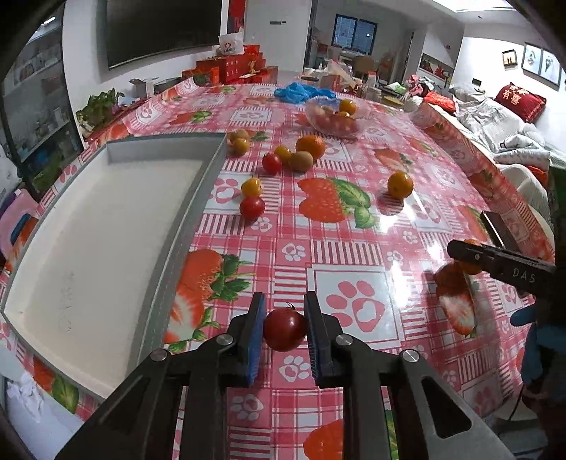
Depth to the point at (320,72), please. around 1138 millimetres
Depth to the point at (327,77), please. around 902 millimetres
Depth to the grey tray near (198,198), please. around 185 millimetres
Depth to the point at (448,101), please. around 1610 millimetres
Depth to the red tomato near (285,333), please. around 104 millimetres
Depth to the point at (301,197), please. around 231 millimetres
